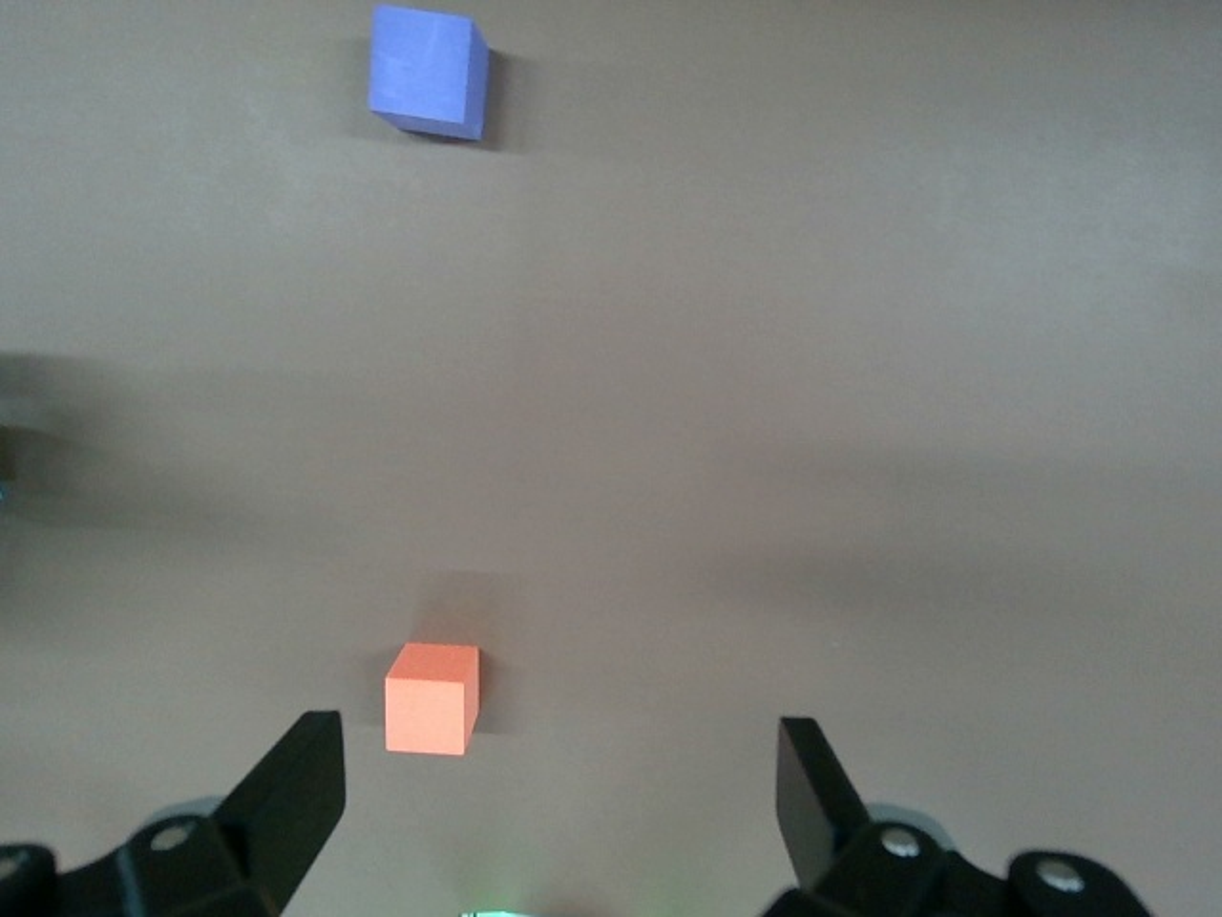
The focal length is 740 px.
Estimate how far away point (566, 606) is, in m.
0.600
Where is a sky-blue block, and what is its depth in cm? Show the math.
Pixel: (426, 56)
Edges: (370, 67), (488, 78)
Size in pixels = sqrt((488 - 370)^2 + (78 - 67)^2) = 119 px
Physical size ≈ 7.6 cm
Depth = focal length * physical size / size in pixels = 740 * 7.6 / 119 = 47.3 cm
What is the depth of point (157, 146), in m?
0.514
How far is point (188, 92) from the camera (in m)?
0.505
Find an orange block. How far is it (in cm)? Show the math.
Pixel: (434, 677)
Edges: (432, 644), (432, 753)
Size in pixels = 753 - 644 = 109 px
Physical size ≈ 8.3 cm
Depth = focal length * physical size / size in pixels = 740 * 8.3 / 109 = 56.3 cm
